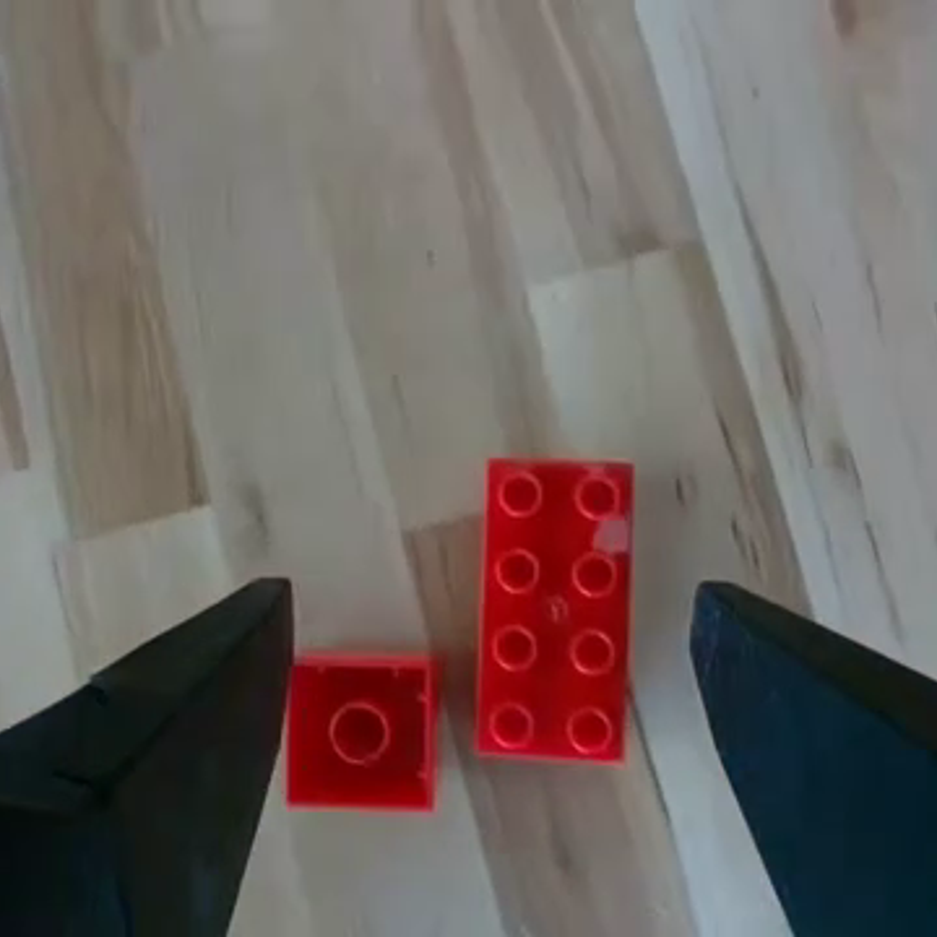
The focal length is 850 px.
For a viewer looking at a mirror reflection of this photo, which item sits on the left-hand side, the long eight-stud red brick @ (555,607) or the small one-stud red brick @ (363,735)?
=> The long eight-stud red brick.
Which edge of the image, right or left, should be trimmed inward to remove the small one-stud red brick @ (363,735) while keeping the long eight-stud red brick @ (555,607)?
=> Left.
